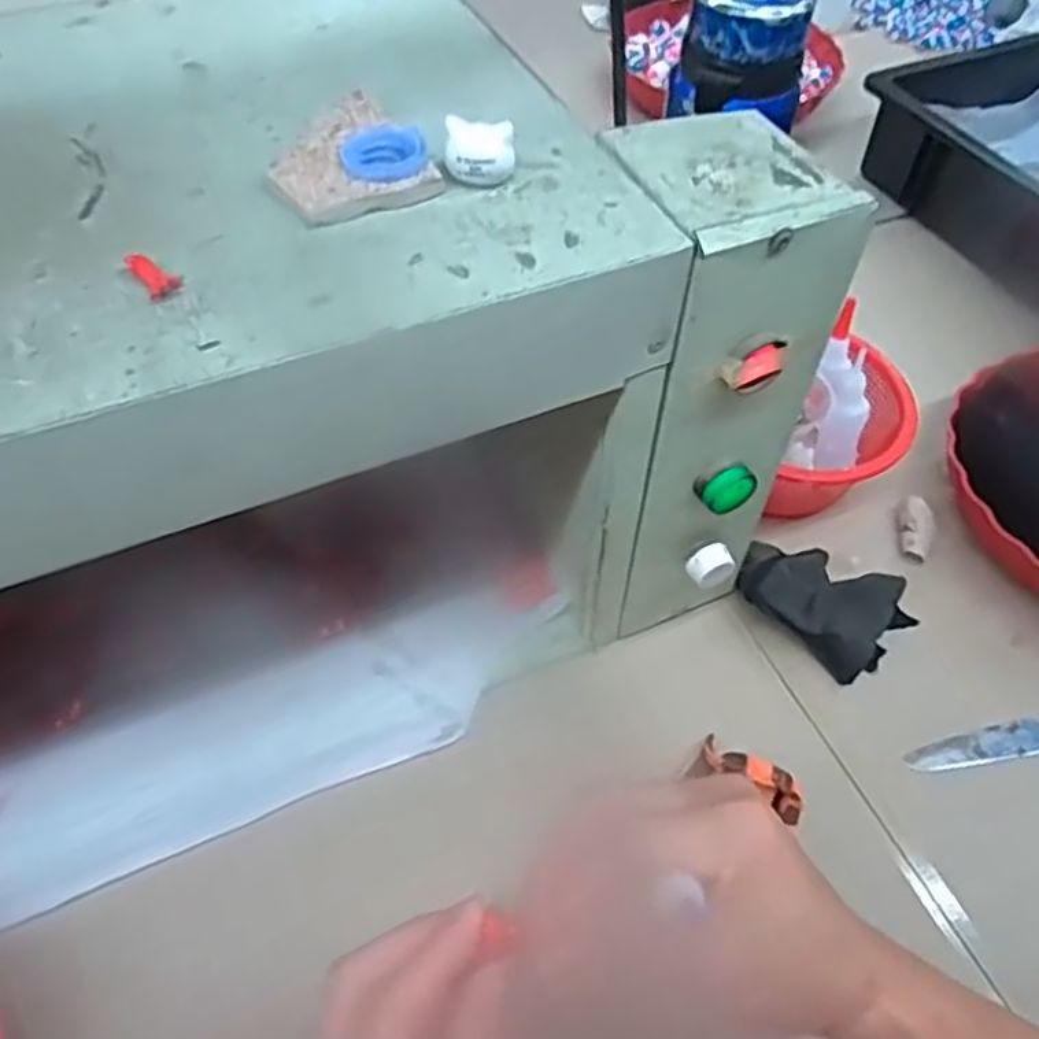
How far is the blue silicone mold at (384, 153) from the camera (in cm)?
31.2
